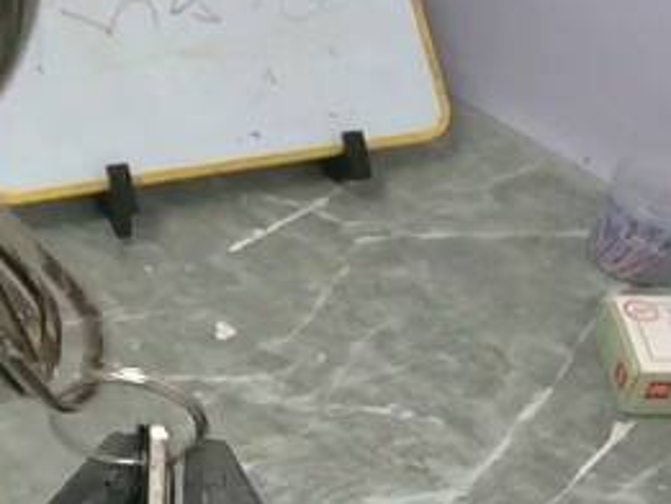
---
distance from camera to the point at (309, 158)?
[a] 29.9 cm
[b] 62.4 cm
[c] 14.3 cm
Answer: [b] 62.4 cm
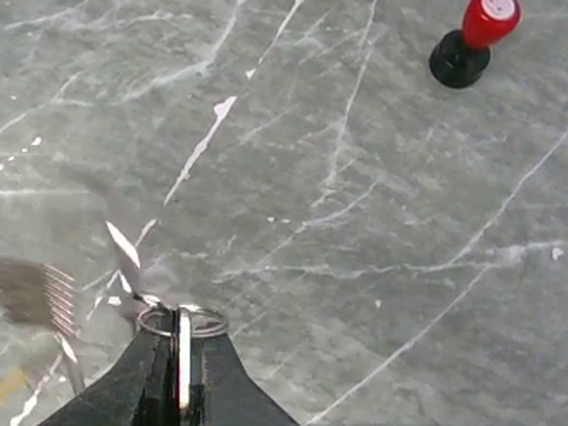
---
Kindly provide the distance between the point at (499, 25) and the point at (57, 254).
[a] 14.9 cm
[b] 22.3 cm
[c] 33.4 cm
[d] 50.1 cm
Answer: [c] 33.4 cm
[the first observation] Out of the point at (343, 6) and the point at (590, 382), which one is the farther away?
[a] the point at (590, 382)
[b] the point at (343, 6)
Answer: [b] the point at (343, 6)
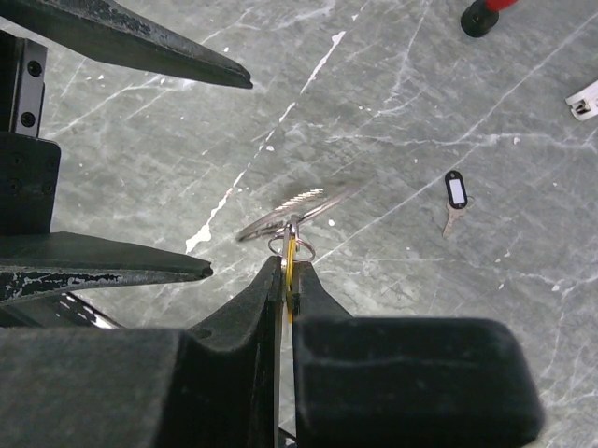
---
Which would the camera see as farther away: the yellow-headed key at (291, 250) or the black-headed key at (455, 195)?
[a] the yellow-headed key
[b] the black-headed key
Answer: [b] the black-headed key
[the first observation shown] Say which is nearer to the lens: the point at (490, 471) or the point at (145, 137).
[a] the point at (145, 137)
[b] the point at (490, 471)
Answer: [b] the point at (490, 471)
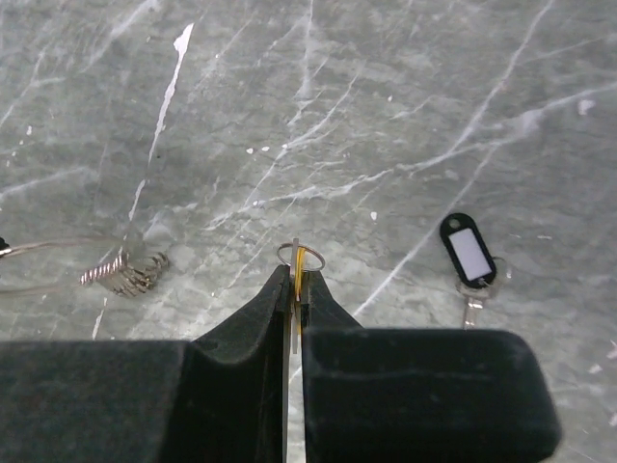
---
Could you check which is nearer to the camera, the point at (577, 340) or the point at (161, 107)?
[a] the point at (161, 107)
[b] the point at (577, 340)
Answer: [b] the point at (577, 340)
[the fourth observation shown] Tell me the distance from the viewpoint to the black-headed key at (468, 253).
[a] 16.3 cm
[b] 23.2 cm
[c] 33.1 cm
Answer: [b] 23.2 cm
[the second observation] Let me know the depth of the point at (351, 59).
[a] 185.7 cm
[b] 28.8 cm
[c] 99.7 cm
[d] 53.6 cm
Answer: [d] 53.6 cm
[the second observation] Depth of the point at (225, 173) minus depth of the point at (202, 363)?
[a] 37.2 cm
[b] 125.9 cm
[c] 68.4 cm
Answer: [a] 37.2 cm
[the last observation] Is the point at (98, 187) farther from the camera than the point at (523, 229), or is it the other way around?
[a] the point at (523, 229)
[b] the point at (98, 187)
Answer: [b] the point at (98, 187)
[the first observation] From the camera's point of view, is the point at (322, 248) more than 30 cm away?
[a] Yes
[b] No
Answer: [a] Yes
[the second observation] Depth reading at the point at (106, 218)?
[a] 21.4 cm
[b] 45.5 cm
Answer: [b] 45.5 cm
